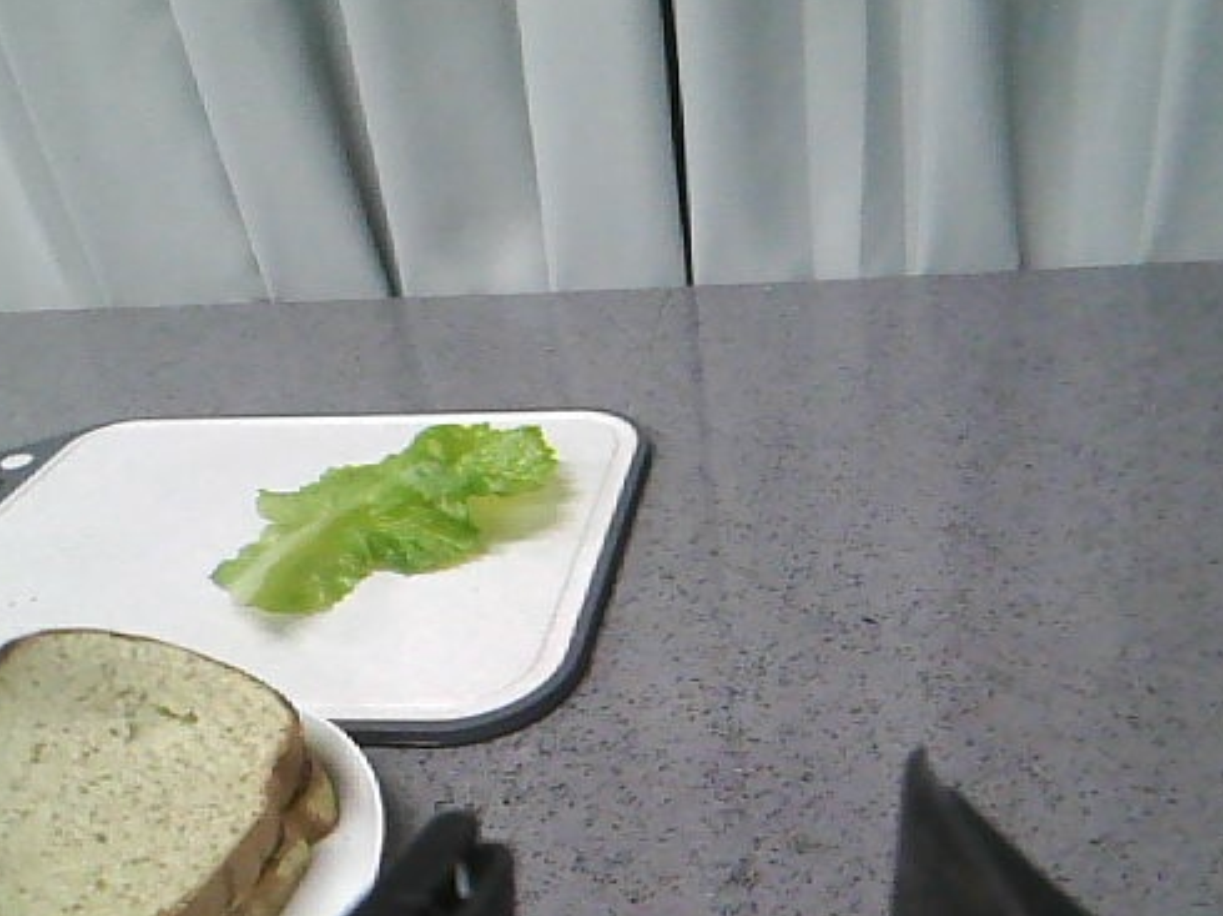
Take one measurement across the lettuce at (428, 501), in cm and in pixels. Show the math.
True size ≈ 14.9 cm
Edge pixels: (217, 581), (553, 454)
Size in the image = √((553 − 217)² + (581 − 454)²) = 359 px
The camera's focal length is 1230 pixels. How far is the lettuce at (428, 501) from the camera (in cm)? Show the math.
Depth = focal length × true size / size in the image = 1230 × 14.9 / 359 = 51.1 cm
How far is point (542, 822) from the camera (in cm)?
38.9
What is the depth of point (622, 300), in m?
0.766
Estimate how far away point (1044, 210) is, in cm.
73.3
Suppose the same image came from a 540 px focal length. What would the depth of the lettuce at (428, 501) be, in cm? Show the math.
Depth = focal length × true size / size in the image = 540 × 14.9 / 359 = 22.4 cm
